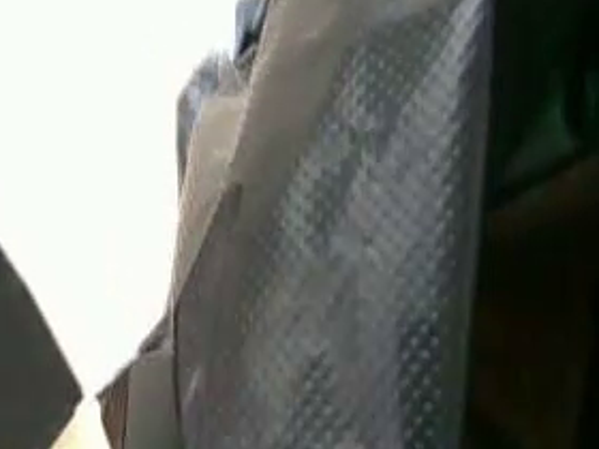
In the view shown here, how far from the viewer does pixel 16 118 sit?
21.36 inches

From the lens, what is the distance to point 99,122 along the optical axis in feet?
2.00

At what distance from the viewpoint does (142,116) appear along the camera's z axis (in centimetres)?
65.0

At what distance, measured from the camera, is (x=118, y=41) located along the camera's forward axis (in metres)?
0.64

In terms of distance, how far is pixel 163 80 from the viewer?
26.57 inches

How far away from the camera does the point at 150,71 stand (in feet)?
2.18

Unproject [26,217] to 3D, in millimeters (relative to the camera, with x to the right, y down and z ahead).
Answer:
(-221, -6, 538)

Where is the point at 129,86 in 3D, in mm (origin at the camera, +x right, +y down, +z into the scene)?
(-158, -96, 642)

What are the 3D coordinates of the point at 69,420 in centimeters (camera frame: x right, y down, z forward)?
(-17.5, 11.2, 50.2)

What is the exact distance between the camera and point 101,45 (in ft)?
2.04

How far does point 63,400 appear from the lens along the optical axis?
0.50 metres

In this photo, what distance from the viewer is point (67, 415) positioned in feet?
1.63
